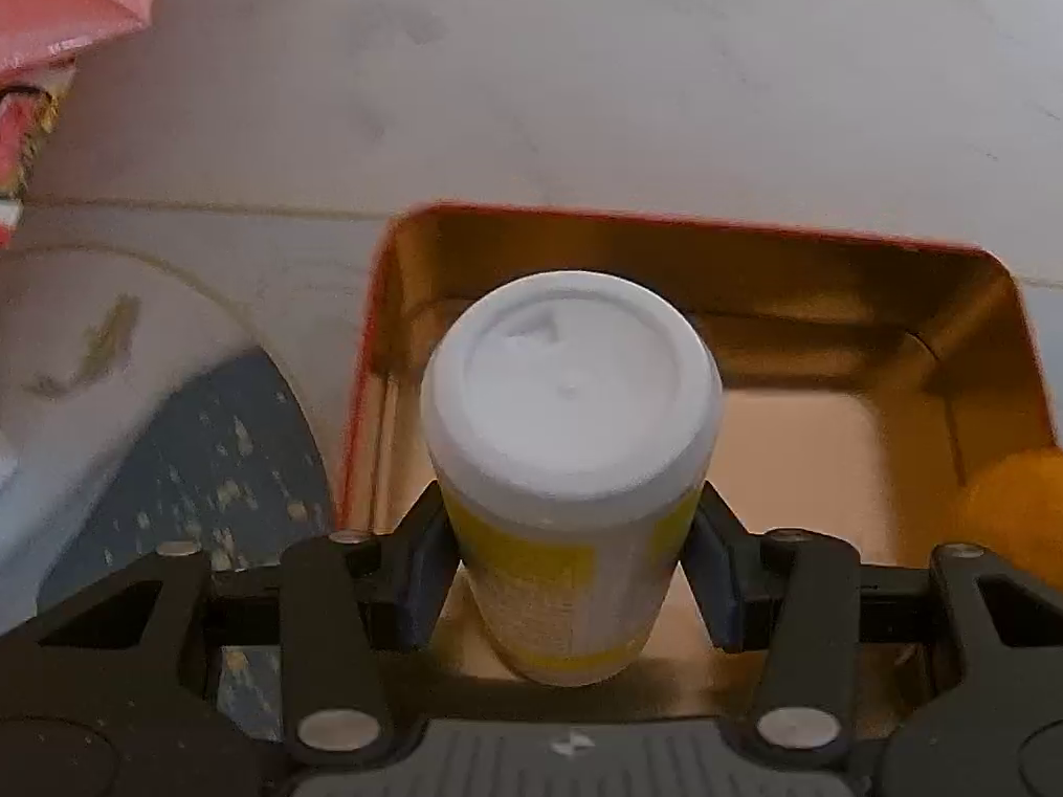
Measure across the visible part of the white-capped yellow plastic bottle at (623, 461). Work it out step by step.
True size: about 3.9 cm
Edge pixels: (448, 513), (718, 433)
Size in the image = sqrt((718 - 448)^2 + (513 - 433)^2) = 282 px
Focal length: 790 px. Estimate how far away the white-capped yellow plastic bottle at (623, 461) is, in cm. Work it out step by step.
Depth = focal length * true size / size in the image = 790 * 3.9 / 282 = 10.9 cm
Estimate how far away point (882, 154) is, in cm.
30.8
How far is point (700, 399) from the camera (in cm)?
10.5
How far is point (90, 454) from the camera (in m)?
0.21
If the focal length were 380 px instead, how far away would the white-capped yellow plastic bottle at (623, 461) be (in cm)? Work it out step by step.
Depth = focal length * true size / size in the image = 380 * 3.9 / 282 = 5.3 cm
